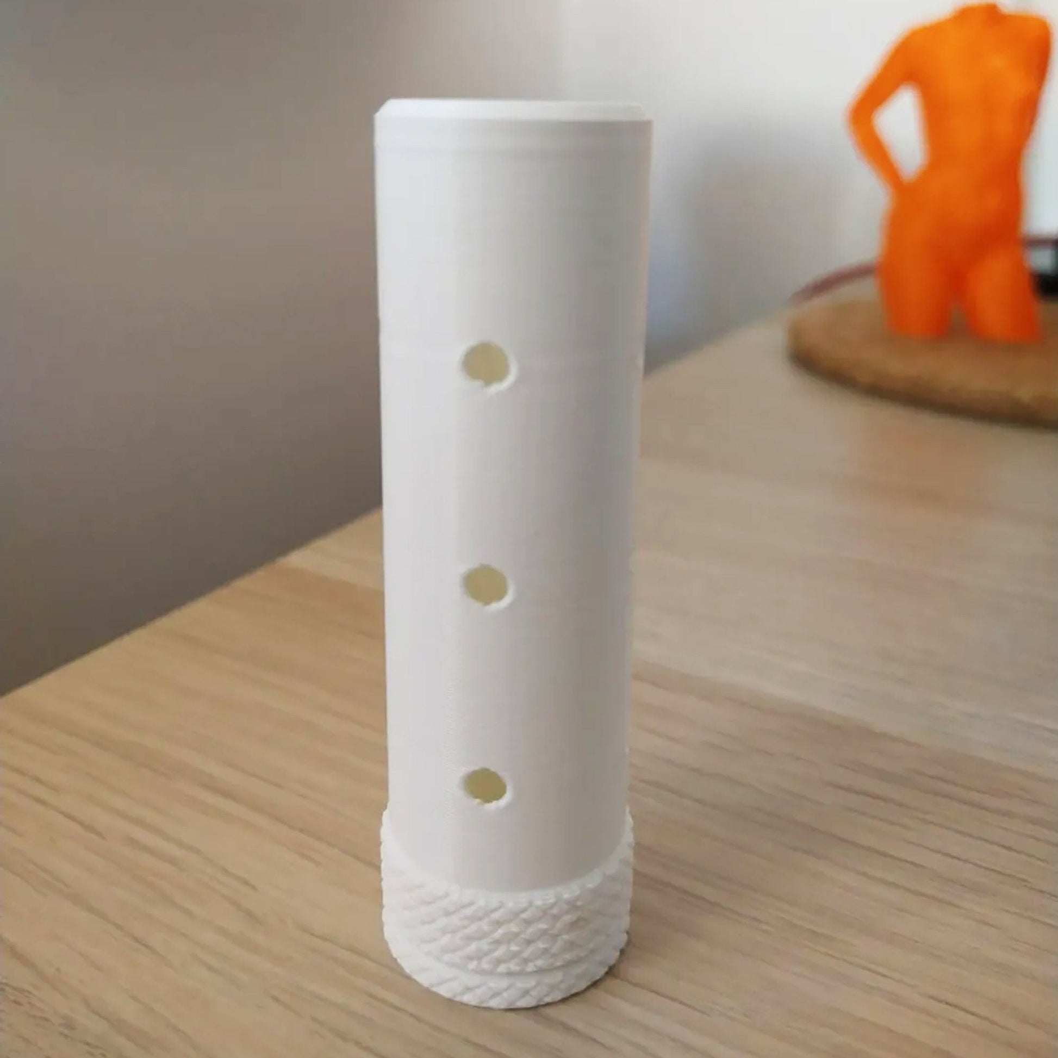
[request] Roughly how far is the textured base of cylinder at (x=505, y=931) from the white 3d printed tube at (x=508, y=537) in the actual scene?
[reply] 5.1 centimetres.
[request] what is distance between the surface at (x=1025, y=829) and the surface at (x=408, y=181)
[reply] 13.4 centimetres.
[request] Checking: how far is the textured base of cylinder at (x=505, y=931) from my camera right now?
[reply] 22.6 centimetres.
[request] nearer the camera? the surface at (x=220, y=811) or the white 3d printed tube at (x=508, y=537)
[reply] The white 3d printed tube at (x=508, y=537).
